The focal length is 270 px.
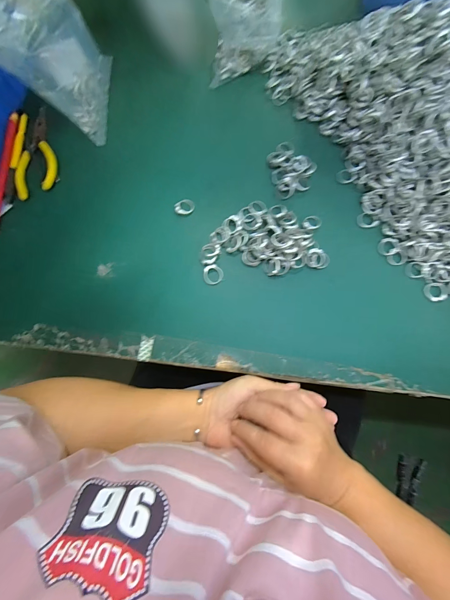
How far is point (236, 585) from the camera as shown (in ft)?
0.507

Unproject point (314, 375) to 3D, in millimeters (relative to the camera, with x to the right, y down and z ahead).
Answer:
(99, 84, 300)

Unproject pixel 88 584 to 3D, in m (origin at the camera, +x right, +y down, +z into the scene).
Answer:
(-0.060, 0.125, 0.121)

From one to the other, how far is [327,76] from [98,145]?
0.304 metres

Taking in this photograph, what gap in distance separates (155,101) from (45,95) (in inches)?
5.32

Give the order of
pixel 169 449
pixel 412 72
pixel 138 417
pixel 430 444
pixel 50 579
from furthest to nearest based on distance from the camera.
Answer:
pixel 430 444, pixel 412 72, pixel 138 417, pixel 169 449, pixel 50 579

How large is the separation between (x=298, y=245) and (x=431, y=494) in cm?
109.0

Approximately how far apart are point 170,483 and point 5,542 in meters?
0.090

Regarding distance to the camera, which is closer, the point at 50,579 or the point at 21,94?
the point at 50,579

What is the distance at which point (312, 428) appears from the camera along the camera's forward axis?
0.254 m

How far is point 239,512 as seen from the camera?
0.191 metres

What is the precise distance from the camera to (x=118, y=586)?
127 mm

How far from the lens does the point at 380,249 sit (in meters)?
0.334

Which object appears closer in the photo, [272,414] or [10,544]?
[10,544]

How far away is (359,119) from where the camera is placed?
0.341 metres

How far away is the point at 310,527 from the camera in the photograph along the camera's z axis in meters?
0.198

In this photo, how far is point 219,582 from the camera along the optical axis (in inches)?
6.00

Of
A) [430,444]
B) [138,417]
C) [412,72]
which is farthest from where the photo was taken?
[430,444]

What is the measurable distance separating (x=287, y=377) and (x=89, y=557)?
0.728ft

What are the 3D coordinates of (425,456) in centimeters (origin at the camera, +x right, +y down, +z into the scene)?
(67.4, 52.5, 91.6)

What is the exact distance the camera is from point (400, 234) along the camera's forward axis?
32.8 cm

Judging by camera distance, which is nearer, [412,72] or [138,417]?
[138,417]

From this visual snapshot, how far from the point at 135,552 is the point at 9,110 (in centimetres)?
47.5
